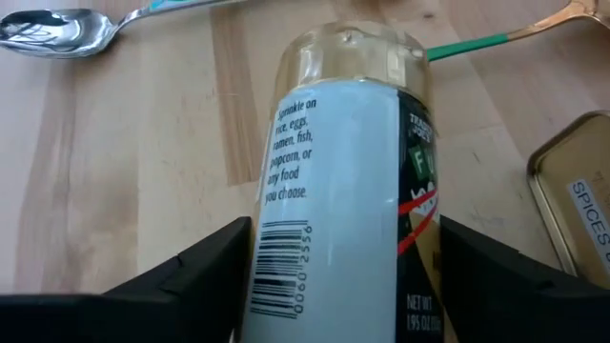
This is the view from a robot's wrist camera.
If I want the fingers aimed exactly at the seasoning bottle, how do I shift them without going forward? Go 0.000 m to the right and 0.025 m up.
